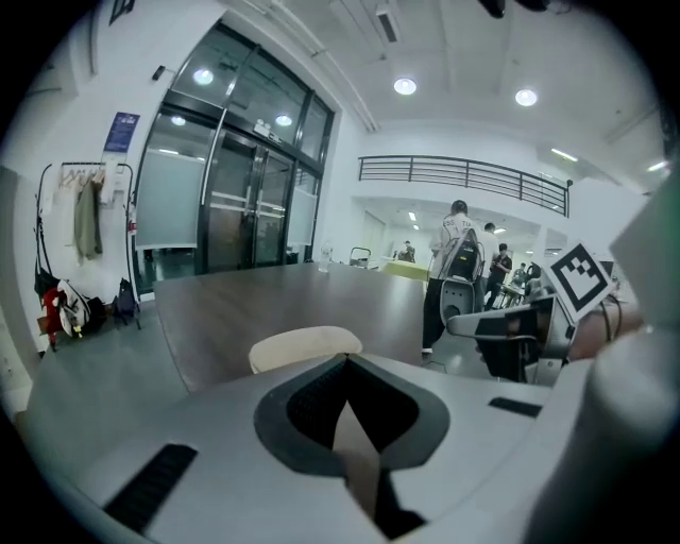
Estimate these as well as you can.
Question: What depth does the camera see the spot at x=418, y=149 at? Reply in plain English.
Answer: Relative to the camera, the spot at x=418, y=149 sits at a depth of 11.1 feet.

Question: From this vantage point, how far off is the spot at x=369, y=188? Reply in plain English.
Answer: The estimated depth of the spot at x=369, y=188 from the camera is 13.4 feet.

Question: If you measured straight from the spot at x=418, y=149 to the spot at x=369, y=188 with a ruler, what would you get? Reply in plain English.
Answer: Straight-line distance, the spot at x=418, y=149 to the spot at x=369, y=188: 5.7 feet.

